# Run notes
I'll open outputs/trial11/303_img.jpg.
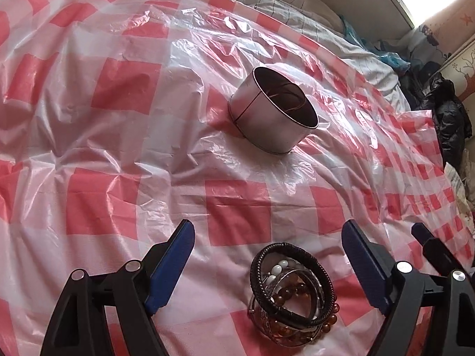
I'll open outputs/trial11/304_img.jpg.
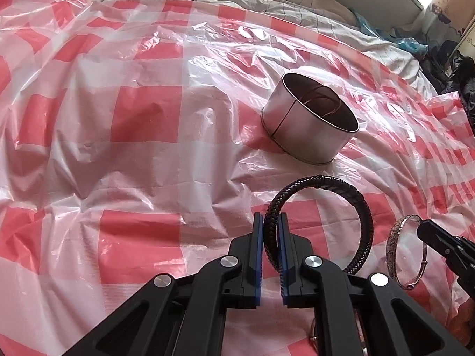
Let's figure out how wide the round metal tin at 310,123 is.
9.0 centimeters
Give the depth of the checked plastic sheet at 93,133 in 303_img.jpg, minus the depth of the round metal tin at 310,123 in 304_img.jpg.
-5.8 centimeters
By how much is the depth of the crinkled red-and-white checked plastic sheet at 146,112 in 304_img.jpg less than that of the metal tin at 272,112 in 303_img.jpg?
5.8 centimeters
